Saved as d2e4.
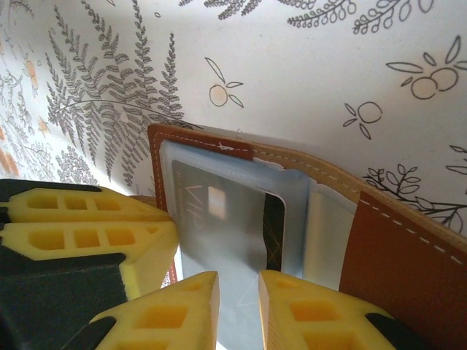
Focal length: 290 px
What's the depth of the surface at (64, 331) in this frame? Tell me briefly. Roughly 0.091 metres.
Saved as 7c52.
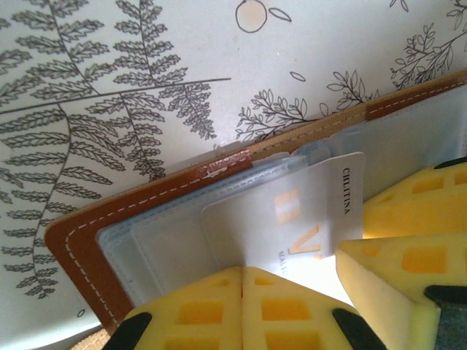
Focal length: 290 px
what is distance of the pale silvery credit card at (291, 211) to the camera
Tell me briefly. Estimated at 0.091 metres.
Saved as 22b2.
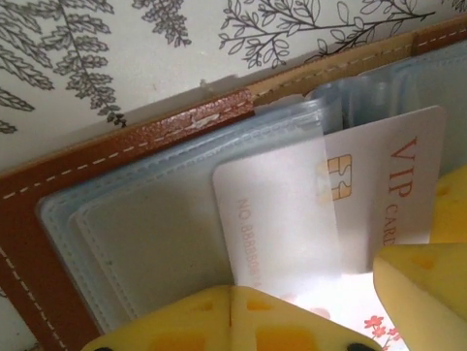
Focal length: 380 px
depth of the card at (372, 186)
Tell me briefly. Somewhere near 0.089 metres.
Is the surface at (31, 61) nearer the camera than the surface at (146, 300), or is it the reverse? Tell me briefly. Pretty sure it's the surface at (31, 61).
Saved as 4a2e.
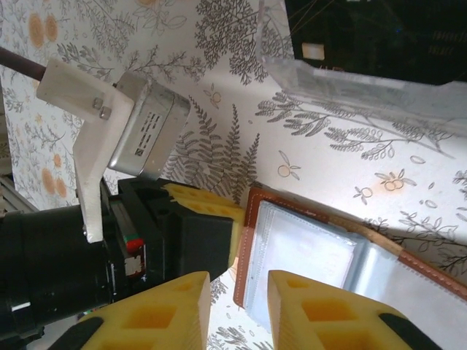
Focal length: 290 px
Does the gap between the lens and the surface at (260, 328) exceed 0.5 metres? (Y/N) N
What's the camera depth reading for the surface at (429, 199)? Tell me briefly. About 0.143 metres from the camera.
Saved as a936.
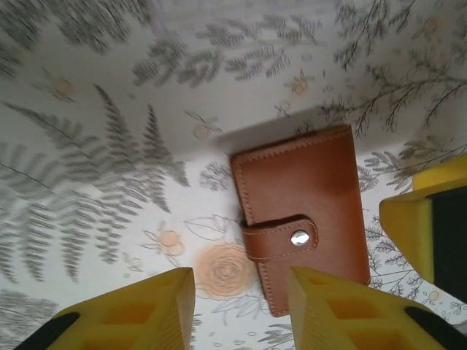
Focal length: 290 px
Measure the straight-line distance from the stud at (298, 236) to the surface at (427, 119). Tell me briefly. About 0.124 metres apart.
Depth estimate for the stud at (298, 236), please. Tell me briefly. Around 0.163 metres.
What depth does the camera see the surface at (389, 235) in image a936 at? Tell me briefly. 0.133 metres.
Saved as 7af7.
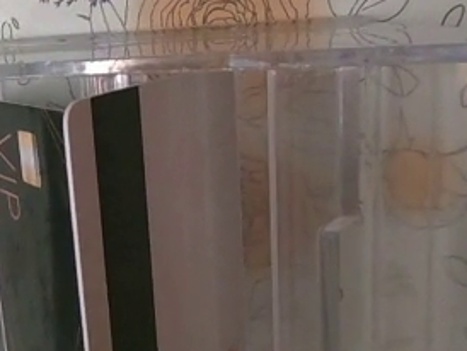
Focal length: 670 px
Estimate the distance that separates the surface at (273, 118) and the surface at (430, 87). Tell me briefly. About 0.033 metres apart.
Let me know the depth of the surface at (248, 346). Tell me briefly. Somewhere near 0.166 metres.
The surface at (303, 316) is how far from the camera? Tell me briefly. 0.164 metres, roughly.
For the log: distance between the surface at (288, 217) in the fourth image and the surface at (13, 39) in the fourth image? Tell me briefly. Approximately 0.456 metres.
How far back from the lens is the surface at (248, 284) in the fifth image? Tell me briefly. That's 0.190 metres.
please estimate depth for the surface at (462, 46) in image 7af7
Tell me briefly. Maybe 0.147 metres.
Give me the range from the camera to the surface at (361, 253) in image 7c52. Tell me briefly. Roughly 0.084 metres.
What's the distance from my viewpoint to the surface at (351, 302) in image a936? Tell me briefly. Around 0.070 metres.
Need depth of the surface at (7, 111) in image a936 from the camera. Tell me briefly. Maybe 0.140 metres.
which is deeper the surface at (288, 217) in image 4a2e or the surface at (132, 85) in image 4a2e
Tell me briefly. The surface at (288, 217) in image 4a2e is further.
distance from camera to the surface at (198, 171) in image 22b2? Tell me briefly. Roughly 0.075 metres from the viewpoint.
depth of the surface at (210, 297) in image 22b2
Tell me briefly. Roughly 0.083 metres from the viewpoint.
